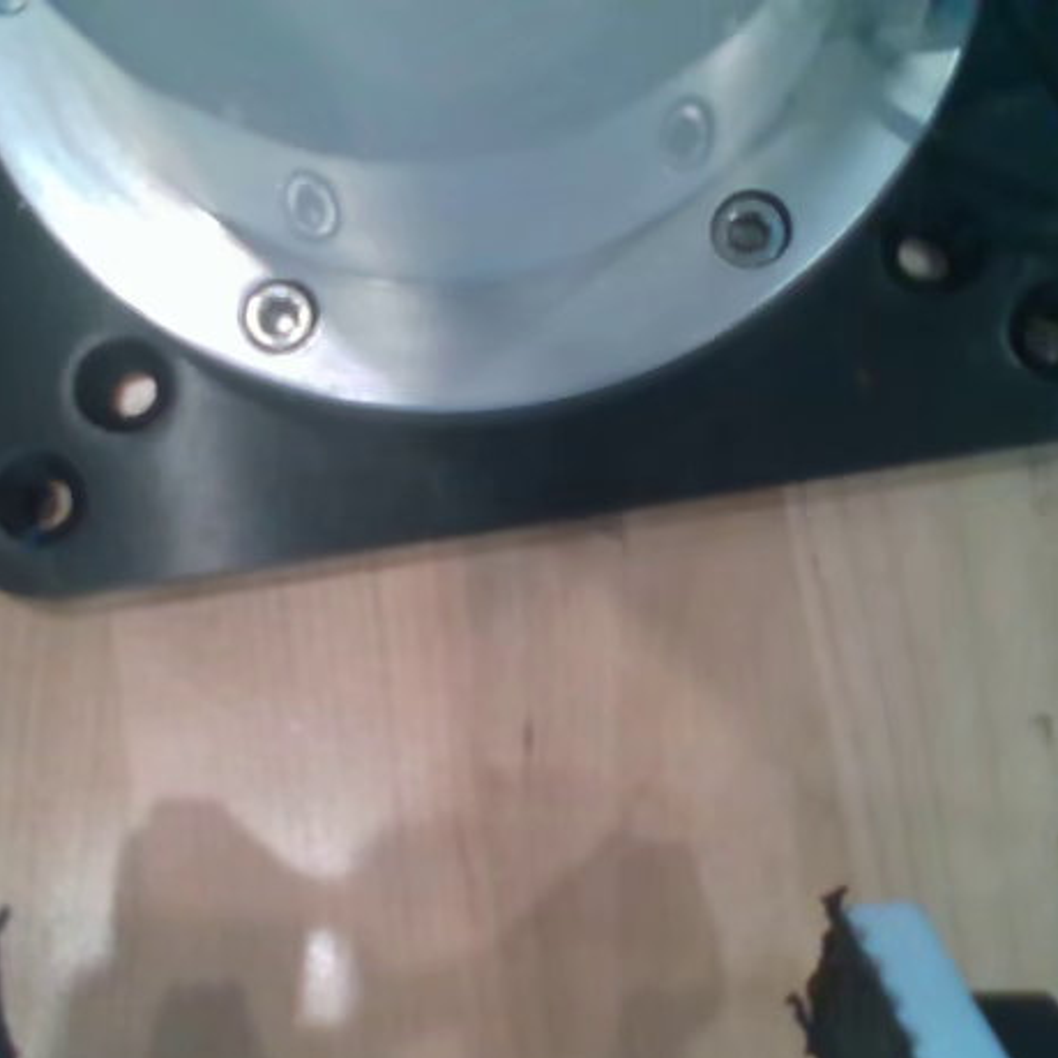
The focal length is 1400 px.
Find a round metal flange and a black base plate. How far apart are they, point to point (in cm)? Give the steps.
Round metal flange: at (496, 185), depth ≈ 10.9 cm
Black base plate: at (865, 369), depth ≈ 16.2 cm
Gap across the image ≈ 4.5 cm
Depth gap = 16.2 - 10.9 = 5.3 cm
Distance = √(gap across the image² + depth gap²) = √(4.5² + 5.3²) = 7.0 cm
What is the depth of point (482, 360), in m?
0.15
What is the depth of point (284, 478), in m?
0.17
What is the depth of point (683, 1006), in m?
0.16
